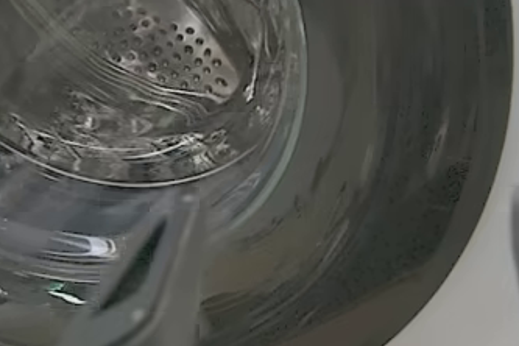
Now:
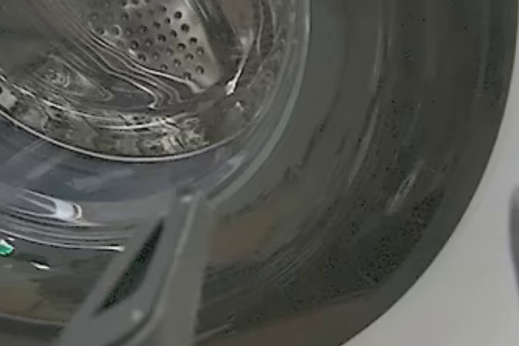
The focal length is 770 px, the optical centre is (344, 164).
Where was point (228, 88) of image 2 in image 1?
[247, 94]
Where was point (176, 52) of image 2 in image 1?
[194, 67]
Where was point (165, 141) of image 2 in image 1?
[197, 158]
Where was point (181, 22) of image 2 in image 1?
[194, 37]
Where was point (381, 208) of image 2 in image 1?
[405, 200]
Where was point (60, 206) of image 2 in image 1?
[94, 243]
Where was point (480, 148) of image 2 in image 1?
[495, 127]
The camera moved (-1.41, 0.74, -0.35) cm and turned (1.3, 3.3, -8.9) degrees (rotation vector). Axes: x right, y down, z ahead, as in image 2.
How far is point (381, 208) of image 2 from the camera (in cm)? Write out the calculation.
Same point in image 1: (405, 200)
Lens distortion: small
With the camera's turn undone = (405, 200) rotated by (-1.3, -3.3, 8.9) degrees = (353, 223)
Parallax in x = 353 - 381 = -28 px
Pixels from centre = 353 - 344 = 9 px
Depth = (focal length * move right - pixels from centre * move ahead) / parallax = (770 * (-1.41) - 9 * (-0.35)) / (-28) = (-1085.7 - (-3.15)) / (-28) = -1082.55 / (-28) = 38.7 cm
